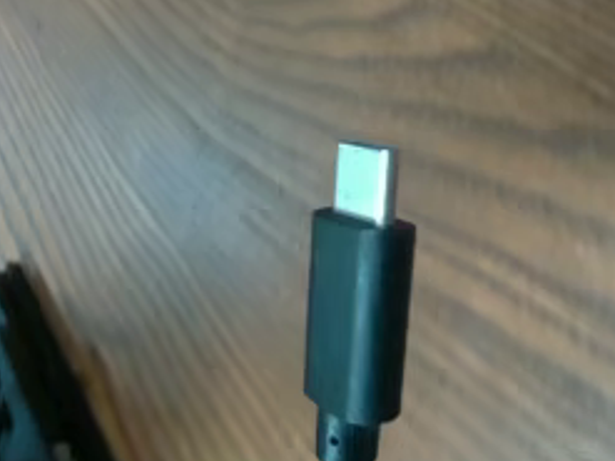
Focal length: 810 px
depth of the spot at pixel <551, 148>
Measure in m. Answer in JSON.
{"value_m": 0.190}

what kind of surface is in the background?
a brown wood-grain surface

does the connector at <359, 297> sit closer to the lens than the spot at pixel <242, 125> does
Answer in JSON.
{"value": true}

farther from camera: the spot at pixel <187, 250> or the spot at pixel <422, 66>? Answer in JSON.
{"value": "spot at pixel <187, 250>"}

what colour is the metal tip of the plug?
the metal tip is silver.

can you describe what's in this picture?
a black cable plug with a metal tip points up in the middle of the view, over a brown wood-grain surface. part of a dark object shows at the lower left edge. the picture is a bit blurry.

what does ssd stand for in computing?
solid-state drive

